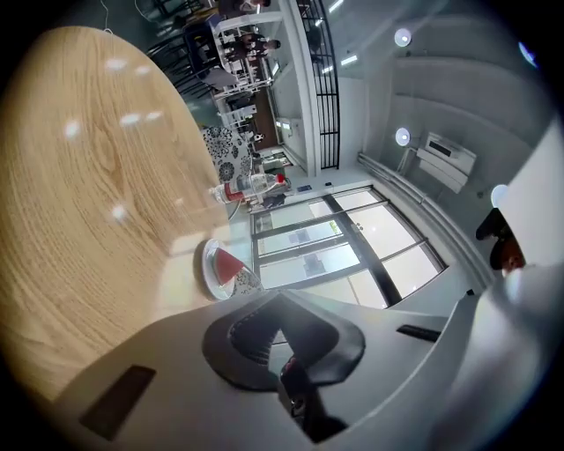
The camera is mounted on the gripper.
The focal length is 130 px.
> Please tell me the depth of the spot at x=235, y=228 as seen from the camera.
2.71 m
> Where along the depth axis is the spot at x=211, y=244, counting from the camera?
0.28 m
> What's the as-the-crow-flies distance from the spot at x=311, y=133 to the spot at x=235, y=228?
3.49 m
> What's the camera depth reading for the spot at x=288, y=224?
3.48 m
